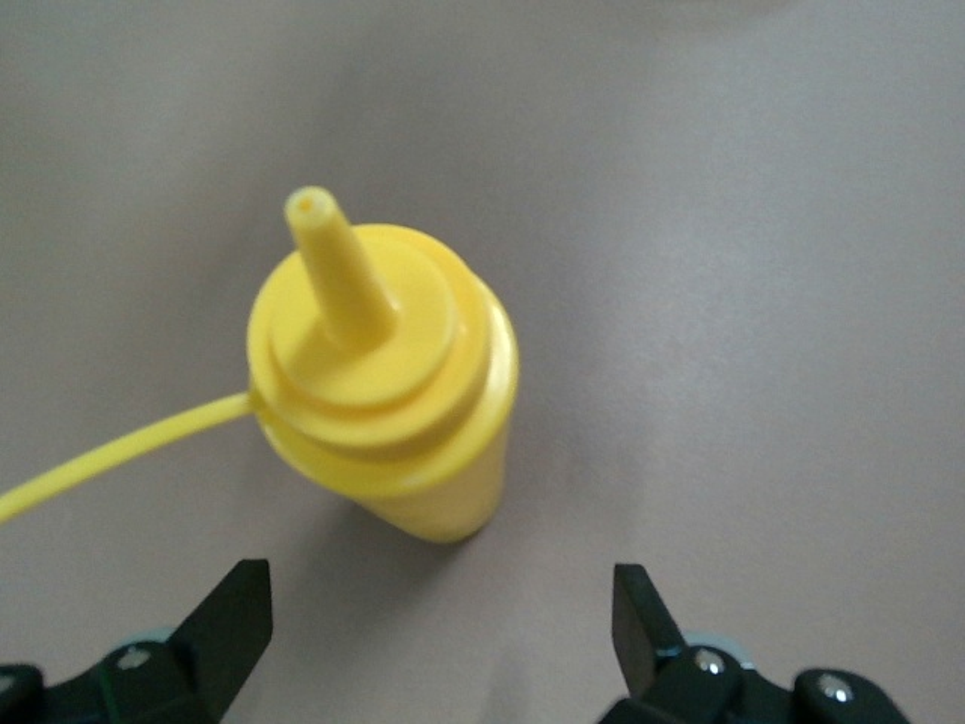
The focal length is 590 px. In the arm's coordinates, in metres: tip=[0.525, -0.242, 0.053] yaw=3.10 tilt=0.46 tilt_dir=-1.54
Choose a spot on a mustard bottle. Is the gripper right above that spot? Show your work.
Mustard bottle: at (397, 401)
Where the gripper would land: (462, 576)
Gap right in the image ≈ 0.001 m
Gap up in the image ≈ 0.025 m
Image right, in the arm's axes = (cos(yaw), sin(yaw)) = (cos(3.10), sin(3.10)) = (-0.999, 0.042)
Image up, in the arm's axes = (-sin(yaw), cos(yaw)) = (-0.042, -0.999)
Move = gap right × image right + gap up × image up = 0.001 × (-0.999, 0.042) + 0.025 × (-0.042, -0.999) = (-0.002, -0.025) m
Target = tip + move = (0.525, -0.242) + (-0.002, -0.025) = (0.523, -0.267) m
Length of the move = √((-0.002)² + (-0.025)²) = 0.025 m
Lined up (within 0.02 m)? 0.025 ≥ 0.02, so no
